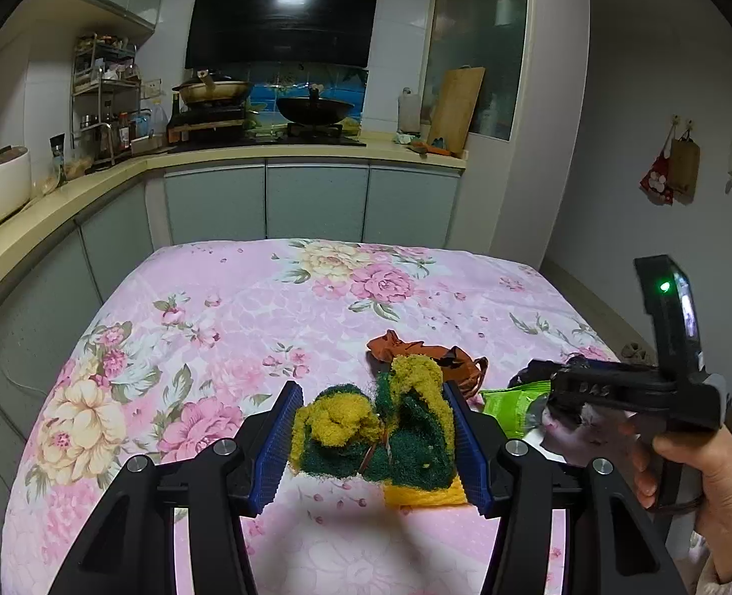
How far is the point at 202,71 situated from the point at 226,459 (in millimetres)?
1062

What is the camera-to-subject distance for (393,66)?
4.167 ft

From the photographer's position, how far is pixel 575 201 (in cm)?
191.2

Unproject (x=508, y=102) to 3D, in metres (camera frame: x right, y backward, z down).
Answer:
(0.477, -0.813, -0.664)

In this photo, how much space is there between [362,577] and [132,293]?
14.43 inches

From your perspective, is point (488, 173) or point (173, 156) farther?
point (488, 173)

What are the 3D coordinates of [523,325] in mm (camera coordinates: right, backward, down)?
(195, -349, 33)

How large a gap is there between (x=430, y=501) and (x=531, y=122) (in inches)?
42.07

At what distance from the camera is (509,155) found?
86.6cm

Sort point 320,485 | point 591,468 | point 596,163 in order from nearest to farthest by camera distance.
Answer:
point 591,468, point 320,485, point 596,163

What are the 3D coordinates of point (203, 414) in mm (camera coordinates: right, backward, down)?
(-125, -201, 88)

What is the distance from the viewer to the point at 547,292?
0.437 metres

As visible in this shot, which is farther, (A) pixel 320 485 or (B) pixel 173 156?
(B) pixel 173 156

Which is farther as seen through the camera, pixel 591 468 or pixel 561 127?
pixel 561 127

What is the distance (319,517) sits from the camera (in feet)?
0.499

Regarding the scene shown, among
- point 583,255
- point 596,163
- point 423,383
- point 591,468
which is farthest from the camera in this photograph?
point 583,255

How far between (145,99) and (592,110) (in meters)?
2.814

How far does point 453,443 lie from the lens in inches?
3.54

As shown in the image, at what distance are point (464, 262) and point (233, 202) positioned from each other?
832mm

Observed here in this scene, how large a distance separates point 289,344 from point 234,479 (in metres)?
0.221

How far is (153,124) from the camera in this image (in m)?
1.001

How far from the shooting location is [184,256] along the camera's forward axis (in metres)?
0.367

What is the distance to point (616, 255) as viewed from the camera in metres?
1.631
